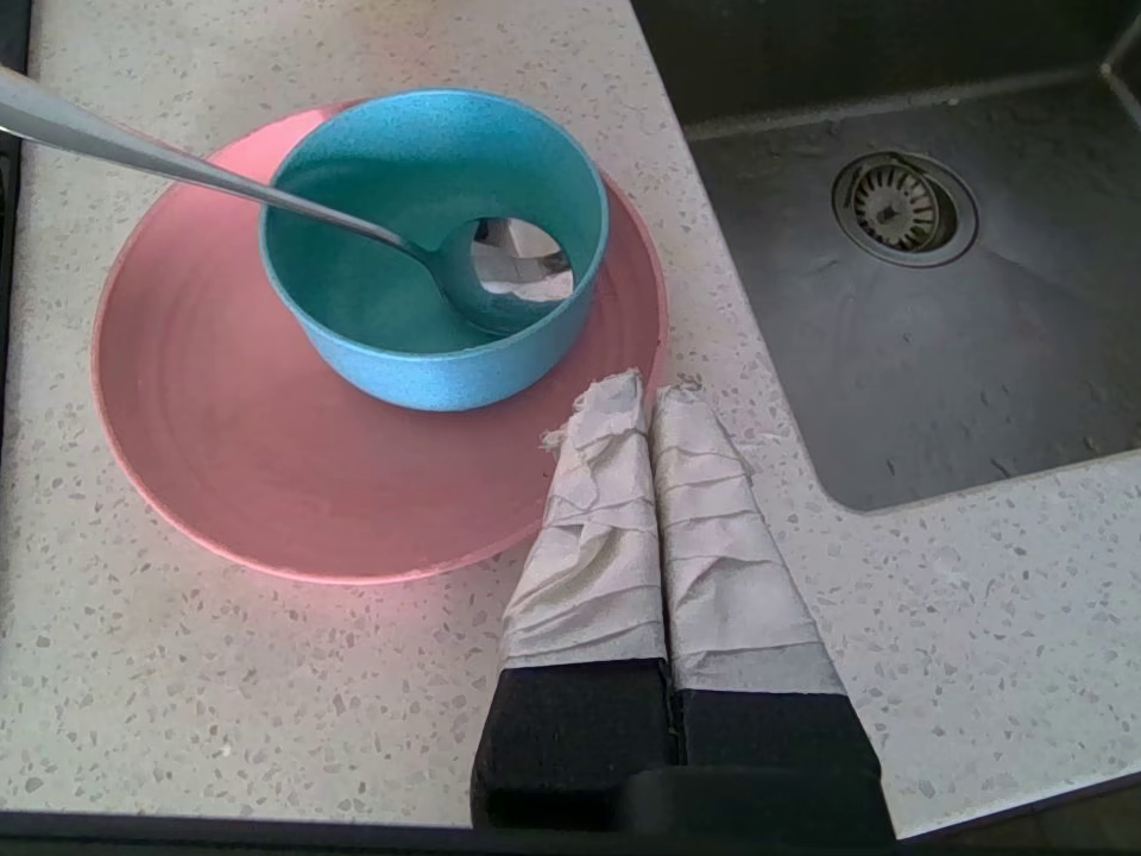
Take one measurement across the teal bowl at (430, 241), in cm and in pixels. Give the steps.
True size: about 12.0 cm
Edges: (388, 401), (471, 91)
Size in the image = sqrt((471 - 388)^2 + (401 - 91)^2) = 321 px
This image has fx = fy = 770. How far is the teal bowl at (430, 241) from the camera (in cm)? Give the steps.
Depth = focal length * true size / size in the image = 770 * 12.0 / 321 = 28.8 cm
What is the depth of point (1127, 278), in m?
0.602
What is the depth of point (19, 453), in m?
0.279
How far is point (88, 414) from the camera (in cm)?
28.7
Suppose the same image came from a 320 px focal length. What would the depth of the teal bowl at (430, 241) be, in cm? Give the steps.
Depth = focal length * true size / size in the image = 320 * 12.0 / 321 = 12.0 cm
